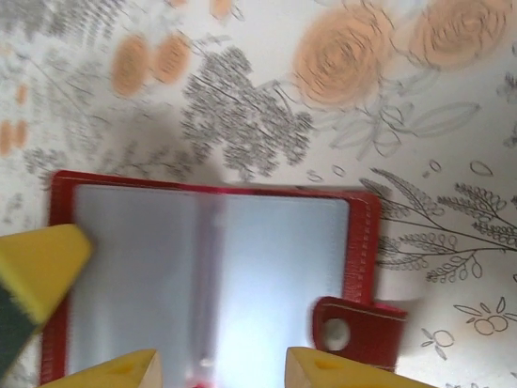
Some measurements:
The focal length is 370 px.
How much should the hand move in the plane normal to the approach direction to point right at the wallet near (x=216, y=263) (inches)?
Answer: The gripper should go 0.1 inches left and 0.8 inches down.
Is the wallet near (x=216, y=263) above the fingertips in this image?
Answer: Yes.
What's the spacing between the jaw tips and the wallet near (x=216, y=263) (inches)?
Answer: It measures 3.4 inches.
